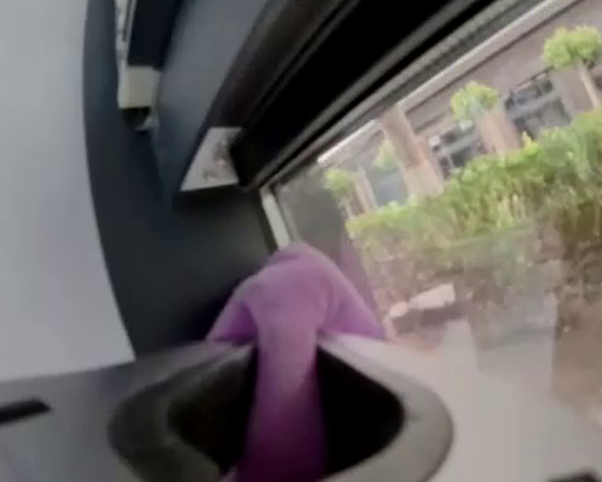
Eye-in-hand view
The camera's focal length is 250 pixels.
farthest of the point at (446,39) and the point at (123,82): the point at (123,82)
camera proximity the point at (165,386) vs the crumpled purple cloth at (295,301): the point at (165,386)
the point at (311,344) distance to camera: 9.8 cm
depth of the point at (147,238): 13.2 cm
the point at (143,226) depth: 13.2 cm
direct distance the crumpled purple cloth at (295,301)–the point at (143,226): 9.9 cm
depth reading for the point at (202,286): 14.6 cm
